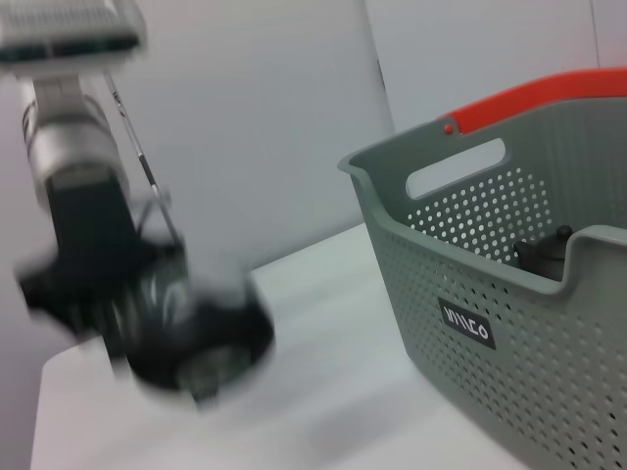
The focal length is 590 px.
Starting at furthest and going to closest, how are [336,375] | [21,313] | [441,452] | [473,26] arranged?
1. [21,313]
2. [473,26]
3. [336,375]
4. [441,452]

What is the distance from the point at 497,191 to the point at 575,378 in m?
0.30

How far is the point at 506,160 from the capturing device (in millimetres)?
576

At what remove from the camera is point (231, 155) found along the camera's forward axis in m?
0.87

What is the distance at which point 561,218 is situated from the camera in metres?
0.60

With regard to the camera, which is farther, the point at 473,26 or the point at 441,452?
the point at 473,26

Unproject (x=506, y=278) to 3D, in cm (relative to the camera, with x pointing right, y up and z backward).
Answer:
(9.7, -2.2, -30.9)

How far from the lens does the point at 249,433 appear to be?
0.52 metres

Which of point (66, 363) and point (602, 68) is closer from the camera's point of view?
point (602, 68)

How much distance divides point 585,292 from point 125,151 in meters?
0.68

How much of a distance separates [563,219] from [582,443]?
321 millimetres

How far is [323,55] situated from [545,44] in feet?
1.15

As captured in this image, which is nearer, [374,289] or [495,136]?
[495,136]

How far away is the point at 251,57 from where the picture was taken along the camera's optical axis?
2.755 feet

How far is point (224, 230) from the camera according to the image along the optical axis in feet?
2.93

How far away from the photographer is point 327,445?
0.48 metres

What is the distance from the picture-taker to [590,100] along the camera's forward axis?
543 millimetres

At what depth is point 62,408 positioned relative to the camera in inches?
26.58

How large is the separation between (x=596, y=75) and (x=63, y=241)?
45.8 centimetres

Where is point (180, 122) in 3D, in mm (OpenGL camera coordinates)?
(-194, 159, -831)

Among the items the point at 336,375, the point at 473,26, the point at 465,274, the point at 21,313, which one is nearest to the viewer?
the point at 465,274

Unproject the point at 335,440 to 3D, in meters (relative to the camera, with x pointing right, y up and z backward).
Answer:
(0.013, -0.163, -0.478)

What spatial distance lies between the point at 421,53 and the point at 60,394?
629 mm
